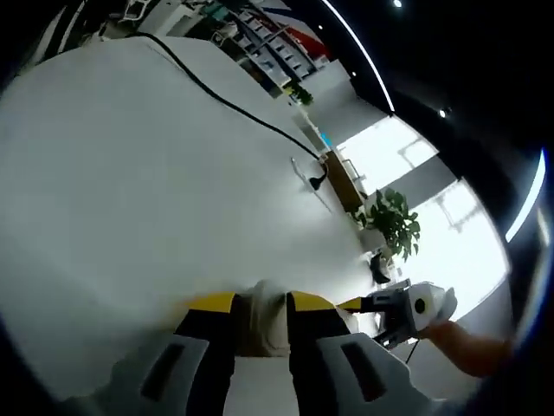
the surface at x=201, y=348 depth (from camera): 0.051 meters.
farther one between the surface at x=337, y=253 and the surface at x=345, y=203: The surface at x=345, y=203.
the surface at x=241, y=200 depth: 0.193 meters.
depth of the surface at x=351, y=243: 0.592 meters.
